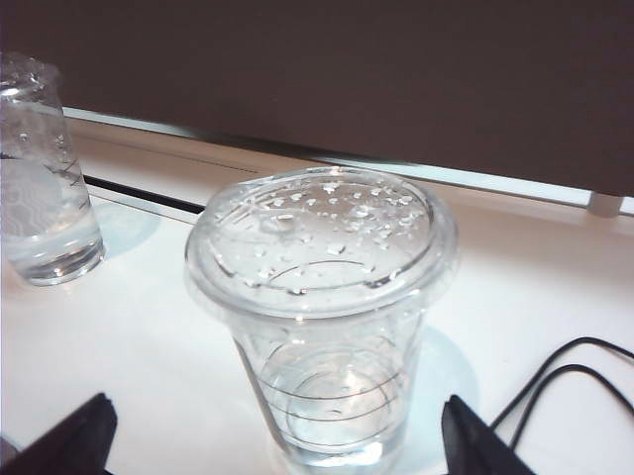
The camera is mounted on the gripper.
How close are the fingertips to the cup at (322, 264), distance-wise?
=> 58 millimetres
How big is the sideways gap from the hand to the droplet-covered lid at (324, 241), and which way?
=> right by 8 millimetres
How far forward, along the gripper's axis, is the droplet-covered lid at (324, 241) from the tips of the jaws?
=> 69 millimetres
